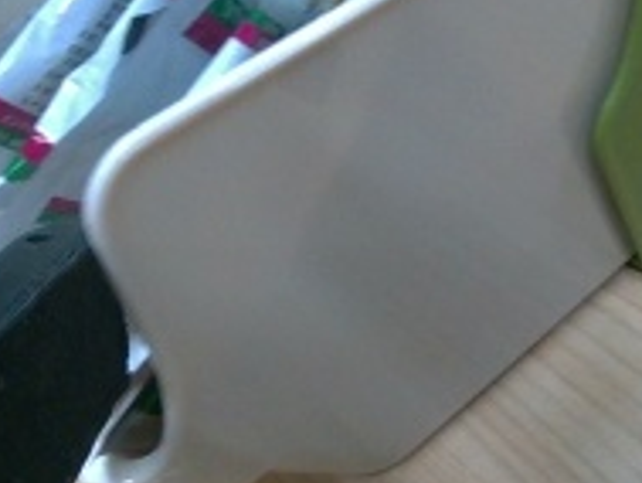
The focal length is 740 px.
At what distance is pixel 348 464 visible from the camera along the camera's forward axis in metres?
0.154

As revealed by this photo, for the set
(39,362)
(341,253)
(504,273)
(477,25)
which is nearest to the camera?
(39,362)

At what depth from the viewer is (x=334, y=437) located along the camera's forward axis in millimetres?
144

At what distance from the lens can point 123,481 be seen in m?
0.106

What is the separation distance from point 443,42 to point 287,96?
2.6 centimetres

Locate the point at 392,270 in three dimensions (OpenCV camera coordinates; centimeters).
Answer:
(1.1, 0.4, 11.6)

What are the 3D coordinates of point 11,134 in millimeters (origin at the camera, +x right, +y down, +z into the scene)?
(-70, -25, 170)

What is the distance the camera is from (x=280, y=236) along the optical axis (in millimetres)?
93

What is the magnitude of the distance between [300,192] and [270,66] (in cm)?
1.8

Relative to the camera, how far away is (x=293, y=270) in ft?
0.328

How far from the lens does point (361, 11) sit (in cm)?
8.2

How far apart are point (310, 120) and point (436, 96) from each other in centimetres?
2.7

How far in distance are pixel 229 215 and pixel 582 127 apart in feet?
0.263

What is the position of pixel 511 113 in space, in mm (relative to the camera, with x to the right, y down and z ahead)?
(32, -21, 121)

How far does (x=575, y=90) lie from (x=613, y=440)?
0.081 metres

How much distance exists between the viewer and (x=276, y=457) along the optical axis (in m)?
0.135

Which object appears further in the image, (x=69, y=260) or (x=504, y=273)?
(x=504, y=273)

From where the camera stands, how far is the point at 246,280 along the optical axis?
0.309 feet

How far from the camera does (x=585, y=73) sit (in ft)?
0.418

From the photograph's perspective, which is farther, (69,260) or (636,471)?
(636,471)

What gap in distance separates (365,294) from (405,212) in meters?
0.015

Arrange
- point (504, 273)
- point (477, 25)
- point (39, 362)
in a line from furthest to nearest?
1. point (504, 273)
2. point (477, 25)
3. point (39, 362)

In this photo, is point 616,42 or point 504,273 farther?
point 504,273
